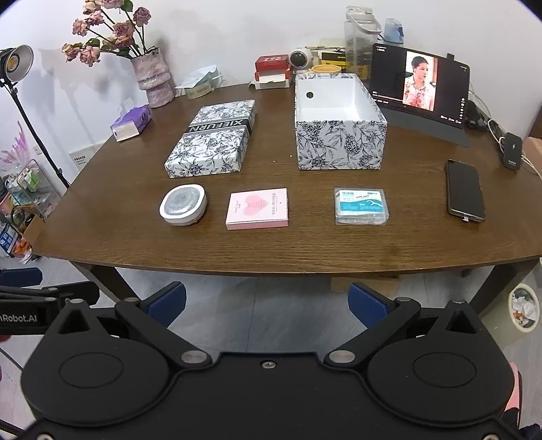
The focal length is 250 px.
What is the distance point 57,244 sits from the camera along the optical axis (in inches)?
18.25

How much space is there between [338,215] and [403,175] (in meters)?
0.189

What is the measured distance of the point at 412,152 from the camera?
470 mm

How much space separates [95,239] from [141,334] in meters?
0.506

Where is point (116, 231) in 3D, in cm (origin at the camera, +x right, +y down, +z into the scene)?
(-30.4, 1.9, 45.0)

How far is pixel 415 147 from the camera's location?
0.479 metres

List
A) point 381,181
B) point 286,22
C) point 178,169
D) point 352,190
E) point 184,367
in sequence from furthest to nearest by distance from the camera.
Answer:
point 286,22 > point 178,169 > point 381,181 > point 352,190 > point 184,367

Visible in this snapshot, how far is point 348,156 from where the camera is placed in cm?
43.2

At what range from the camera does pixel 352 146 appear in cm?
41.3

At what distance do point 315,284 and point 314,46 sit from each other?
1.012 meters

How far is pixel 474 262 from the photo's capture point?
290 mm

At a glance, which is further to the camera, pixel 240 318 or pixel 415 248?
pixel 240 318

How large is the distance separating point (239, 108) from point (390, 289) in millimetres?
905

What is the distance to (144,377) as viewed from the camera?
0.143ft

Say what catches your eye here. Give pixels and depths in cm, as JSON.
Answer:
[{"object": "tissue pack", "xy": [130, 122], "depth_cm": 69.7}, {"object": "tablet", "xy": [419, 81], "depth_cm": 52.1}, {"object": "open box", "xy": [340, 149], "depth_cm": 42.3}, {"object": "pink card box", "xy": [257, 208], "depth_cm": 40.0}, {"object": "phone", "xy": [464, 191], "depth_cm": 36.1}, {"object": "round white case", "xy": [183, 204], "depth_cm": 41.2}]

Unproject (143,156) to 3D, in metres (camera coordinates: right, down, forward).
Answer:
(-0.343, -0.185, 0.630)

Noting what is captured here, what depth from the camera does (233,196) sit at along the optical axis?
43.0 centimetres

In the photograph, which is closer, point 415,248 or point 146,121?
point 415,248
